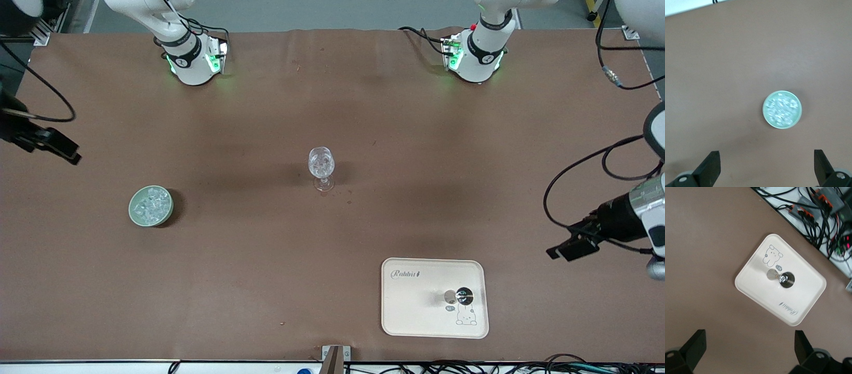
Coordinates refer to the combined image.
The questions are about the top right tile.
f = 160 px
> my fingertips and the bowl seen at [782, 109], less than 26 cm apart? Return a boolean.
false
